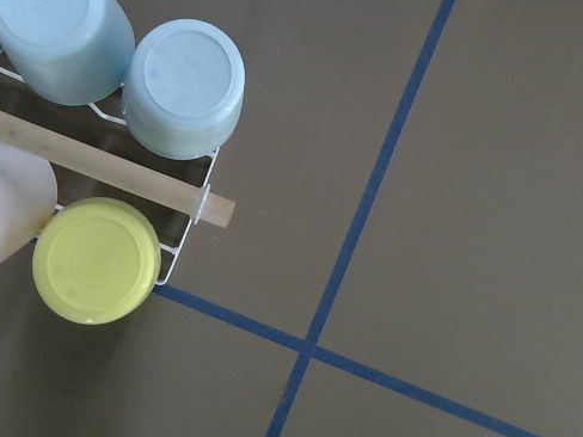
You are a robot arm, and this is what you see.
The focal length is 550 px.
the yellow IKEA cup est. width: 2.3 inches
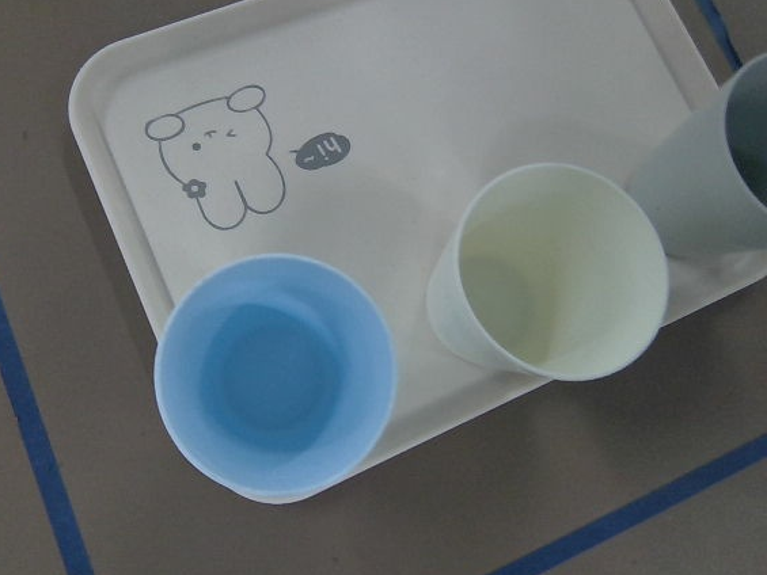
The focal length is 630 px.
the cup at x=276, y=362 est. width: 3.1 inches
